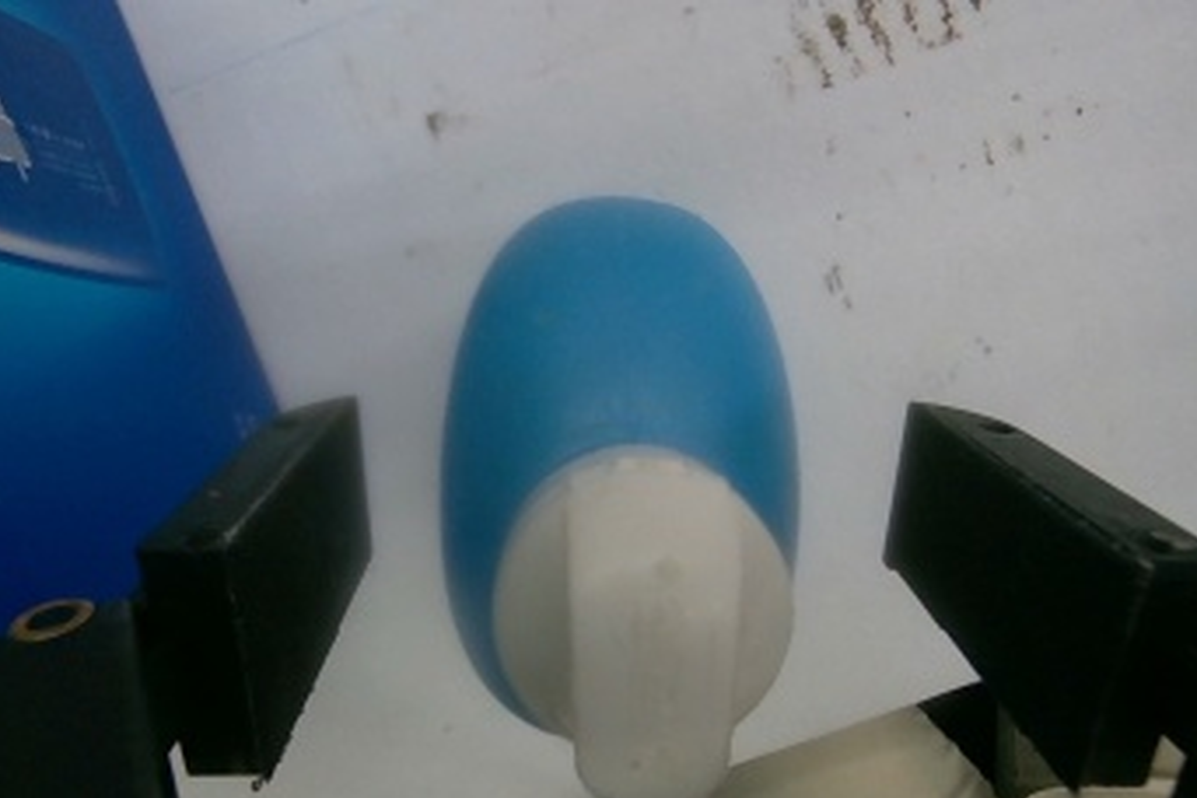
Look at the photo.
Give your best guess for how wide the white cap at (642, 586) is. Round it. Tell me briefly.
The white cap at (642, 586) measures 3 cm across.

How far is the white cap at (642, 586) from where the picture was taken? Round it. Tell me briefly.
In camera coordinates, the white cap at (642, 586) has a depth of 7 cm.

